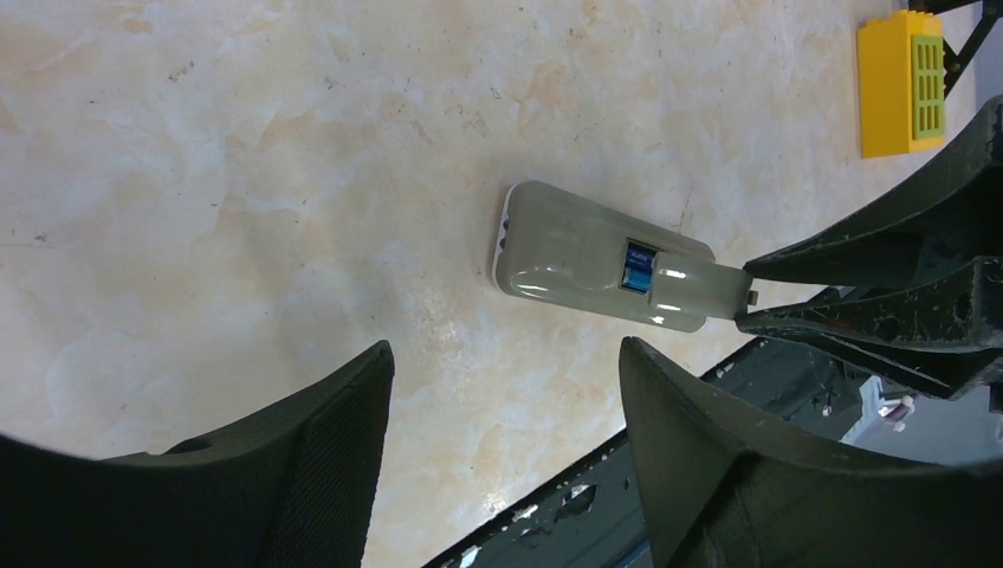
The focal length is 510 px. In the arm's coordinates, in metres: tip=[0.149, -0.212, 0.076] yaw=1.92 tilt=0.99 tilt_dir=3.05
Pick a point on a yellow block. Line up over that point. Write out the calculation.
Yellow block: at (890, 139)
Going straight down, the gripper lands at: (419, 330)
Gap right in the picture: about 0.366 m
Gap up in the picture: about 0.126 m
Picture right, in the arm's axes = (cos(yaw), sin(yaw)) = (cos(1.92), sin(1.92)) = (-0.342, 0.940)
Picture up, in the arm's axes = (-sin(yaw), cos(yaw)) = (-0.940, -0.342)
Move = gap right * picture right + gap up * picture up = 0.366 * (-0.342, 0.940) + 0.126 * (-0.940, -0.342) = (-0.244, 0.301) m
New position = tip + move = (0.149, -0.212) + (-0.244, 0.301) = (-0.095, 0.089) m
Length of the move = sqrt((-0.244)^2 + 0.301^2) = 0.387 m
Lined up before moving (within 0.02 m)? 0.387 >= 0.02, so no
